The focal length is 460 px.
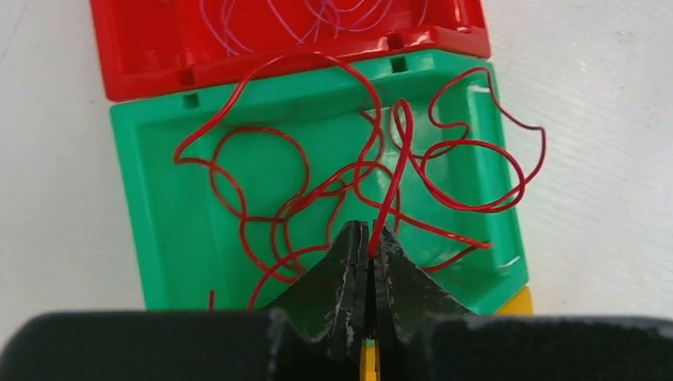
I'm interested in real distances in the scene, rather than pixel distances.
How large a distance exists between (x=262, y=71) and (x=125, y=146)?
65mm

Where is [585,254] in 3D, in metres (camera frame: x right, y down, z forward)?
(0.153, 0.040, 0.272)

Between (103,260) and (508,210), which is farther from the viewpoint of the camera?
(103,260)

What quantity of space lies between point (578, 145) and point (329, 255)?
221mm

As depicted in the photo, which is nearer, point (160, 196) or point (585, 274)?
point (160, 196)

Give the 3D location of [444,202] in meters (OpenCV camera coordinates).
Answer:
(0.058, 0.006, 0.243)

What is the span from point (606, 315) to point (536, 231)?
70 mm

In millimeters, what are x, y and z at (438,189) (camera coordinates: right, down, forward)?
(55, 0, 245)

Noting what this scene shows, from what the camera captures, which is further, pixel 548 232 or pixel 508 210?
pixel 548 232

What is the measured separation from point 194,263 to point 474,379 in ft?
0.723

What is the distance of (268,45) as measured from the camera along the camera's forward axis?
0.877 ft

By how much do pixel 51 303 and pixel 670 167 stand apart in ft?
1.255

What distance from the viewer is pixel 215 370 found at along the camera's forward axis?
32mm

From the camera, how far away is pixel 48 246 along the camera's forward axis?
11.26 inches

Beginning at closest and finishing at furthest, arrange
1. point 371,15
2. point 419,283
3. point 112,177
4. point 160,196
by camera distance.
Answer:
point 419,283, point 160,196, point 371,15, point 112,177

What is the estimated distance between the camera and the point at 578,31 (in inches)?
10.39

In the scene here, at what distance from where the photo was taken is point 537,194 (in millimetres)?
271

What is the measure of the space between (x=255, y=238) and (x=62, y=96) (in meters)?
0.140

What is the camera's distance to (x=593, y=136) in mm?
267

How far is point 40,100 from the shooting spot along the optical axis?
28.1 centimetres

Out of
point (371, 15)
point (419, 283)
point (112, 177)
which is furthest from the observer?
point (112, 177)

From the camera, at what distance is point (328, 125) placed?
26.7 cm

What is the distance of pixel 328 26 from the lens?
0.263m
